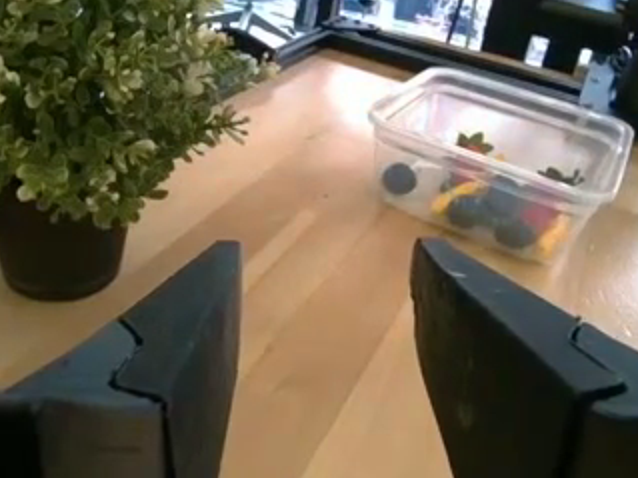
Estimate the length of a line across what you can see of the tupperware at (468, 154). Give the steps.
Physical size: about 16.0 cm
Opposite edges: (369, 121), (608, 201)
Apparent size = sqrt((608 - 369)^2 + (201 - 121)^2) = 252 px
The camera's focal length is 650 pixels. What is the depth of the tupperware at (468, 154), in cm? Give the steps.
Depth = focal length * physical size / apparent size = 650 * 16.0 / 252 = 41.3 cm
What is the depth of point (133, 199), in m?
0.255
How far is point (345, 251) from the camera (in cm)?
41.1
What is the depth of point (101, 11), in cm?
25.1
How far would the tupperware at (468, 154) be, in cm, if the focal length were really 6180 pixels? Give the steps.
Depth = focal length * physical size / apparent size = 6180 * 16.0 / 252 = 392.4 cm
